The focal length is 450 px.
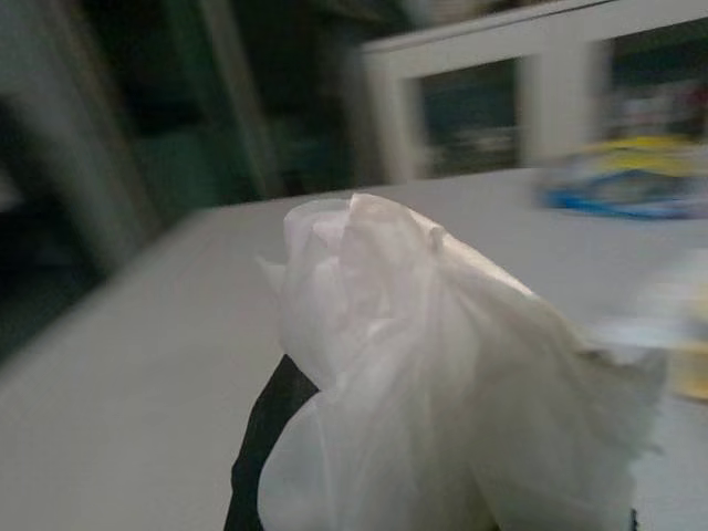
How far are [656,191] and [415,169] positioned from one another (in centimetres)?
61.5

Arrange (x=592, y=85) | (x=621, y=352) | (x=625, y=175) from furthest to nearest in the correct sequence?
1. (x=592, y=85)
2. (x=625, y=175)
3. (x=621, y=352)

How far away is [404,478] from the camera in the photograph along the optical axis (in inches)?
2.40

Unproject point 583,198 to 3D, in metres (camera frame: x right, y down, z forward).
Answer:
(0.230, -0.066, 0.448)

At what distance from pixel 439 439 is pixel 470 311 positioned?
0.063ft

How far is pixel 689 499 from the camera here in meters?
0.197

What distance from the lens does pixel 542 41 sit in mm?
841

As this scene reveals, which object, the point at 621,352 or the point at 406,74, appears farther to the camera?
the point at 406,74

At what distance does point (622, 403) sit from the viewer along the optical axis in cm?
6.4

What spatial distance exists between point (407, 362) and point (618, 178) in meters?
0.455

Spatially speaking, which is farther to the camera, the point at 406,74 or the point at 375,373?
the point at 406,74

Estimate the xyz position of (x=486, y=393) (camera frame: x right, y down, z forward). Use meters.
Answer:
(0.019, 0.019, 0.066)

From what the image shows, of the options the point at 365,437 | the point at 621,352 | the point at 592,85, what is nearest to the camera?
the point at 365,437

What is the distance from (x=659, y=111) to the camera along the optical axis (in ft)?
2.901

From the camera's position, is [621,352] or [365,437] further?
[621,352]

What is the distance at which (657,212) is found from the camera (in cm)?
41.2

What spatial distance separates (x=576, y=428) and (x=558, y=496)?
0.011 metres

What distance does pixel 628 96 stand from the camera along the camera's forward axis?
2.884 ft

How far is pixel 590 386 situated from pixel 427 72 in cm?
93.1

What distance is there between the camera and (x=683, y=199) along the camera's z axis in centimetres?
42.3

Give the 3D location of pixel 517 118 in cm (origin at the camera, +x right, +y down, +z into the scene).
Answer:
(33.3, -30.0, 91.9)

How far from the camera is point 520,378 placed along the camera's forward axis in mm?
66
